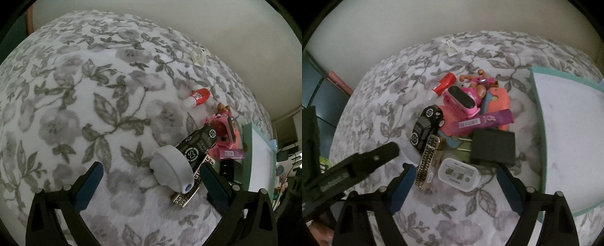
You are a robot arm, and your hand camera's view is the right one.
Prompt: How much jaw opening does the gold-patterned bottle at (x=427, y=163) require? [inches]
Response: About 0.9 in

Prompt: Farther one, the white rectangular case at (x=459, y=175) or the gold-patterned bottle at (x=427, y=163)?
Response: The gold-patterned bottle

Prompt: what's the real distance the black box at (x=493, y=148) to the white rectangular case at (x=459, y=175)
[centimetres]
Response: About 4.7 cm

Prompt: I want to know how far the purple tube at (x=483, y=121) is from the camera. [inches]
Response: About 5.4 in

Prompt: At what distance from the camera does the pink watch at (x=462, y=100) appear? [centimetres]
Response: About 14.2 cm

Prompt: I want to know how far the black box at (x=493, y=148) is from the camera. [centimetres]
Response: About 12.1 cm

